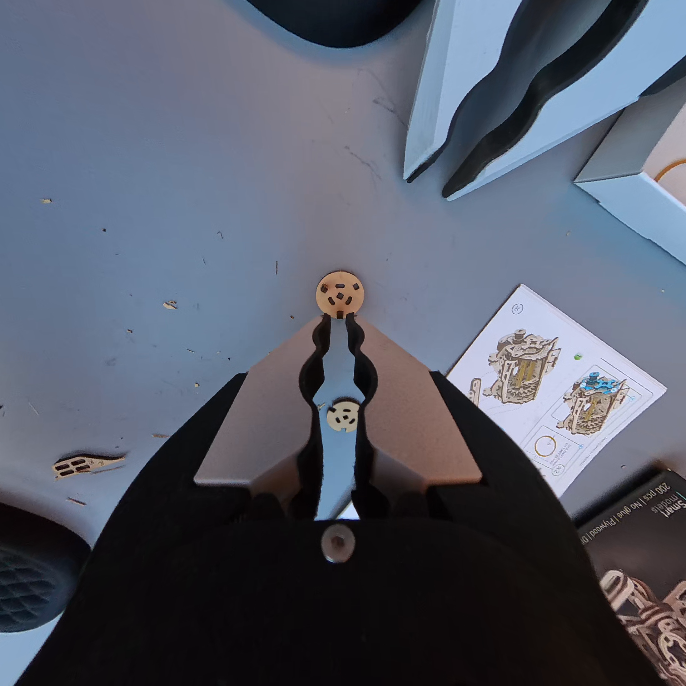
Q: distance camera the spot at column 129, row 28
A: Depth: 11.1 centimeters.
Q: Depth of the spot at column 534, row 219 from the viewer?
A: Roughly 14.8 centimeters.
Q: The spot at column 392, row 395: less than 5.7 centimeters from camera?
A: no
Q: Does the spot at column 664, row 561 appear closer to the camera than the spot at column 392, row 359 in this picture?
A: no
